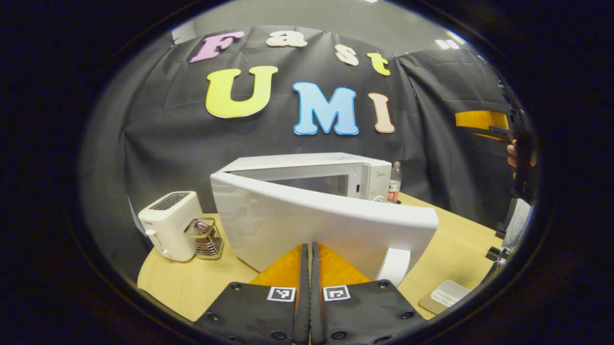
Q1. the depth at the spot at pixel (237, 88)? Give it in cm.
A1. 55.3 cm

Q2. Which is further into the scene, the spot at pixel (293, 201) or the spot at pixel (422, 101)?
A2. The spot at pixel (422, 101)

Q3. Tell me by how much the spot at pixel (430, 152) is farther from the camera than the spot at pixel (360, 248). Give it in cm.
A3. 75.2 cm

Q4. need distance the spot at pixel (360, 248) to the spot at pixel (430, 152)
Give it in cm.
A4. 119.6 cm

Q5. Guess how far the spot at pixel (370, 64) is from the lens. Give it in cm.
A5. 77.5 cm

